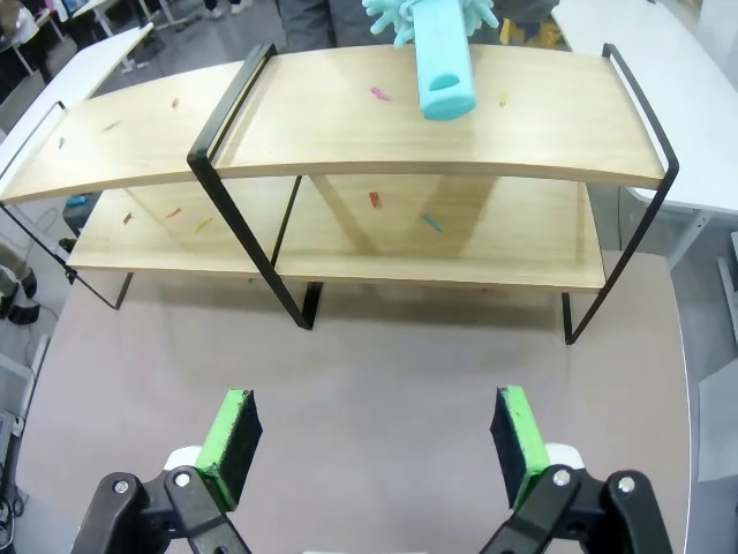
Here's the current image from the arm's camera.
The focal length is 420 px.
Of the pair the point at (x=14, y=292) and the point at (x=623, y=210), the one farther out is the point at (x=14, y=292).
From the viewpoint of this photo, the point at (x=126, y=346) is 67.8 cm away.
Comparing how far the point at (x=571, y=102) and the point at (x=121, y=379) are from the camera, the farther is the point at (x=121, y=379).
A straight line from the point at (x=14, y=292) to the point at (x=623, y=210) would be 341.5 cm long.
The range from the camera to the point at (x=201, y=150) is 34.0 cm.
